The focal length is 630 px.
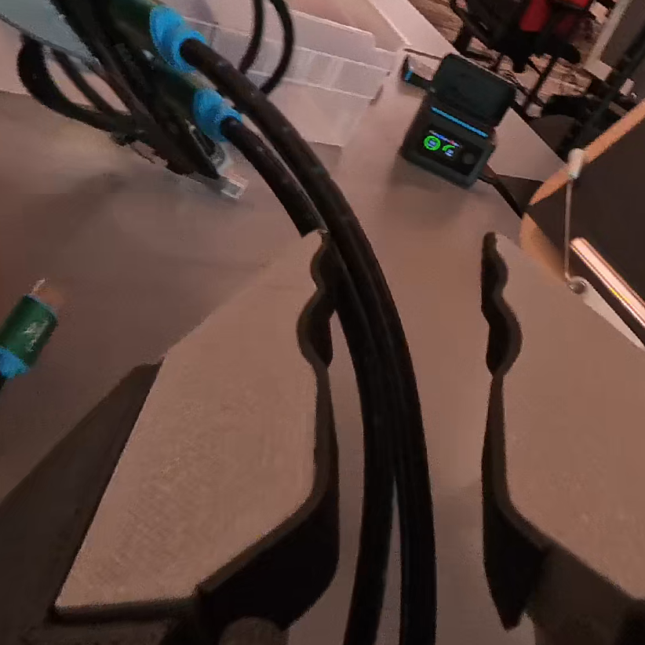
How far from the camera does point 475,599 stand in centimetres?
27.7

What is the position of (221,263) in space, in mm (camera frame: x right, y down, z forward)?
(-54, -35, 376)

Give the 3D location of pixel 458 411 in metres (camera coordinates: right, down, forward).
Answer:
(0.081, 0.050, 0.357)

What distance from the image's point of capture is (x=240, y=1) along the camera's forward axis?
1.330 feet

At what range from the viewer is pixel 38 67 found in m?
0.289

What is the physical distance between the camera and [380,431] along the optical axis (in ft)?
0.433

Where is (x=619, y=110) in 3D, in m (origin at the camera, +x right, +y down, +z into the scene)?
(0.594, -0.423, 1.161)

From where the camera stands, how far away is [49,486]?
0.081 meters

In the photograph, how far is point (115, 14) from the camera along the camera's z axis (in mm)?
188

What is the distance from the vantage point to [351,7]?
0.529 m

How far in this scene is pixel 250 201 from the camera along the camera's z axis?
1.416ft

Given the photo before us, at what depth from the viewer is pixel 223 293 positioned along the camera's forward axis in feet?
1.175
